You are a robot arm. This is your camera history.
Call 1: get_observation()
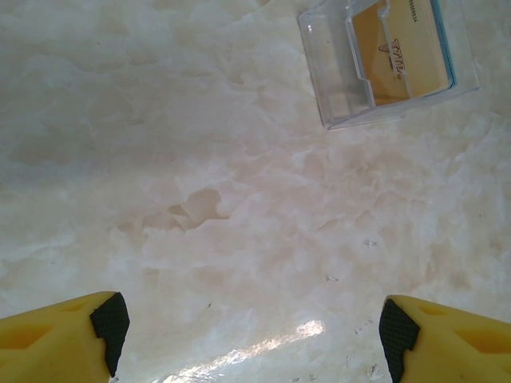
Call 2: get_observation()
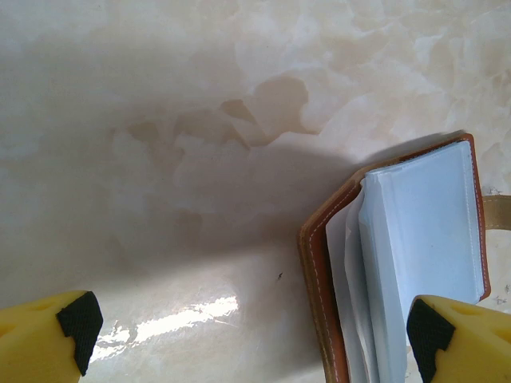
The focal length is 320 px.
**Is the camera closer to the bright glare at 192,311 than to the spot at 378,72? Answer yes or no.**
Yes.

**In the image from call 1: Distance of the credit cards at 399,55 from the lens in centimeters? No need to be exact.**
25

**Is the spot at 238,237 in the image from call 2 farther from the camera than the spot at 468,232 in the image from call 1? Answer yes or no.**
No.

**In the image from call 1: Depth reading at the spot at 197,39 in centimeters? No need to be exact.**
25

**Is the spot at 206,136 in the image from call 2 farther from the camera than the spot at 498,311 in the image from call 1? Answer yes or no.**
No.

